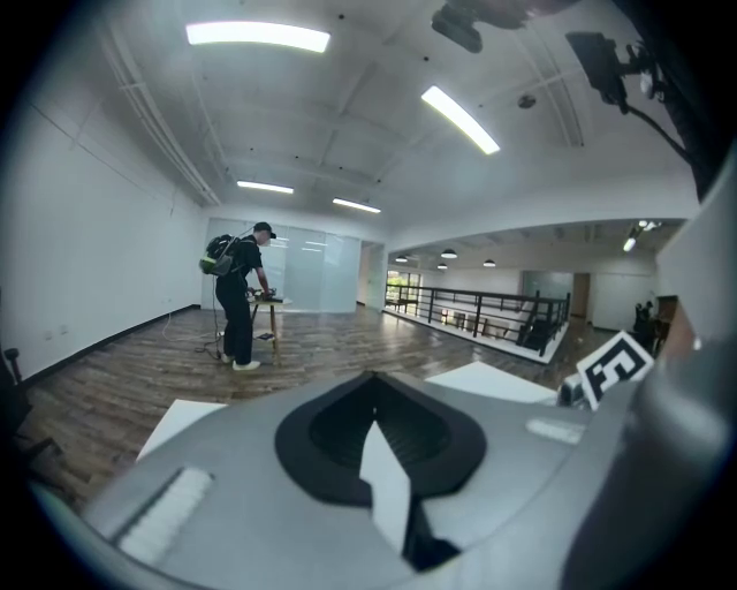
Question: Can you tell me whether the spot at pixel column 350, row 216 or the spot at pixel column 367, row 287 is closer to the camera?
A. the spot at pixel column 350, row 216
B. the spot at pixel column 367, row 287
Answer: A

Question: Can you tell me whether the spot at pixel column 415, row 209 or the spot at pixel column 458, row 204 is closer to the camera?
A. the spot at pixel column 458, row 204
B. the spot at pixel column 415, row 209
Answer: A

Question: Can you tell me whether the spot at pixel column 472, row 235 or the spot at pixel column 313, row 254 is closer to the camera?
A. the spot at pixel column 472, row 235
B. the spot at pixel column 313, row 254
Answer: A

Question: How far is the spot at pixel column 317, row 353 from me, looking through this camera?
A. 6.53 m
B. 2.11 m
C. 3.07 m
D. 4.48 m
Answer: B

